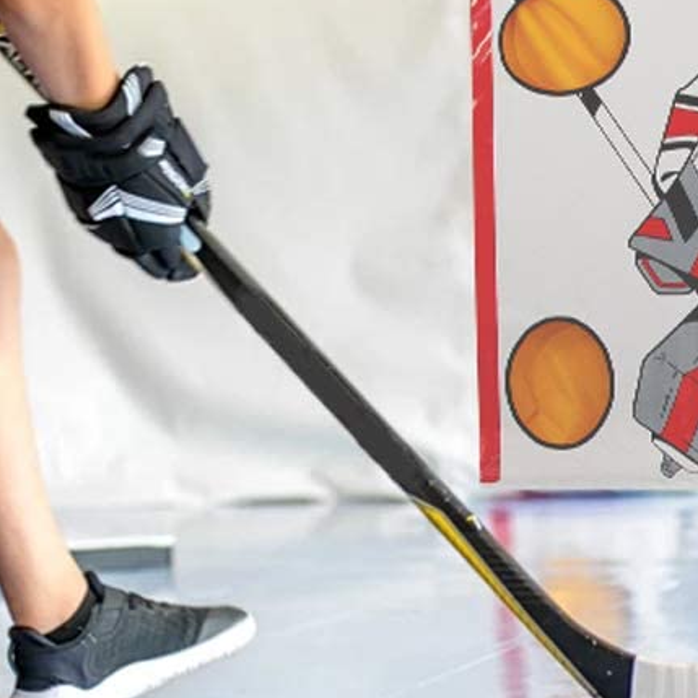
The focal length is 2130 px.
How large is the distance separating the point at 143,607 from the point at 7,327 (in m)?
0.25

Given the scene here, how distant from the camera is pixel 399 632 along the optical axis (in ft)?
6.95

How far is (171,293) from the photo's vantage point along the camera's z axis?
4.37 m

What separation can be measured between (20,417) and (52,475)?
2806 millimetres

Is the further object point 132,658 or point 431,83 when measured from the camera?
point 431,83

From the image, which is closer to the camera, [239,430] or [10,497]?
[10,497]

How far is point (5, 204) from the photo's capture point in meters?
4.47

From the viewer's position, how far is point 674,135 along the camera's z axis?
1.89 meters

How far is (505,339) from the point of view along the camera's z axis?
1909mm

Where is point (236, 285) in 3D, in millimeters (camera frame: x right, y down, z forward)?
(-87, -49, 1644)

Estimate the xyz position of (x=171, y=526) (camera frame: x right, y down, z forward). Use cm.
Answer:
(-32, 32, 384)

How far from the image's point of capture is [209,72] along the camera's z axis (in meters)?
4.32

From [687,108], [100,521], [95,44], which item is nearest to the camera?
[95,44]

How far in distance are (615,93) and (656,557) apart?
102cm

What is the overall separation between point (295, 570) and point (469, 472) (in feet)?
4.14

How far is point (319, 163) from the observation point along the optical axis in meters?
4.22

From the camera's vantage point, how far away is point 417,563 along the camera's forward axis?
2860mm

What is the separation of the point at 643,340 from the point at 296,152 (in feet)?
7.97

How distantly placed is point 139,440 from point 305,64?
2.77 ft

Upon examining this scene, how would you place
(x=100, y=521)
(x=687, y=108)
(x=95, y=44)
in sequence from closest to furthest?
1. (x=95, y=44)
2. (x=687, y=108)
3. (x=100, y=521)

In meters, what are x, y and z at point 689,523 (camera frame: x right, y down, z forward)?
(0.52, 0.27, 3.29)

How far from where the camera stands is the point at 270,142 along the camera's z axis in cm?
425

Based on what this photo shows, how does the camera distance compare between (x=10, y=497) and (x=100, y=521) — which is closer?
(x=10, y=497)
